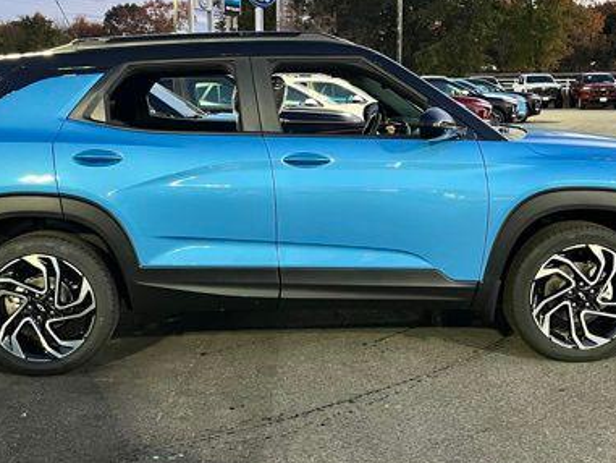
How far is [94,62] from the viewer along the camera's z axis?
439cm

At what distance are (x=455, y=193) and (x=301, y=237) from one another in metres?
0.84

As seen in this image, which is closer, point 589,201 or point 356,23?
point 589,201

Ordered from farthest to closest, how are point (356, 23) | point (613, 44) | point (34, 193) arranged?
point (613, 44)
point (356, 23)
point (34, 193)

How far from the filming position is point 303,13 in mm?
63125

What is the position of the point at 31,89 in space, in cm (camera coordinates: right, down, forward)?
(-150, -77, 434)

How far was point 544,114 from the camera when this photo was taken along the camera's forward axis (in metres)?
33.9

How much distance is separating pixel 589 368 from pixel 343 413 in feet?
4.89

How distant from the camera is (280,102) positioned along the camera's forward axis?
469cm

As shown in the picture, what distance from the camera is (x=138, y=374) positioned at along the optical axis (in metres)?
4.48

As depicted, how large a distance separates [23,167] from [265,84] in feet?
4.49

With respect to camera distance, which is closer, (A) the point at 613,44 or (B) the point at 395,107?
(B) the point at 395,107

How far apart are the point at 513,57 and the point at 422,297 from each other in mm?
57229

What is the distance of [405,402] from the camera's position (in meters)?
4.12

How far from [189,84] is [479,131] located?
2455mm

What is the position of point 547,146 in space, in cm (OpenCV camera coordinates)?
(130, -46, 447)

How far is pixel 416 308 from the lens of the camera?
178 inches

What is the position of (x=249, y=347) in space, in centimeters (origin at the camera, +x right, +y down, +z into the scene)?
(-35, 69, 490)

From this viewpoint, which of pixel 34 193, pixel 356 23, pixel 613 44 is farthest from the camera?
pixel 613 44

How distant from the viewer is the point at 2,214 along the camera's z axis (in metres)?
4.26

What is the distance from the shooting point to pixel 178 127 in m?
5.16

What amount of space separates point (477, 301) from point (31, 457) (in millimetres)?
2401
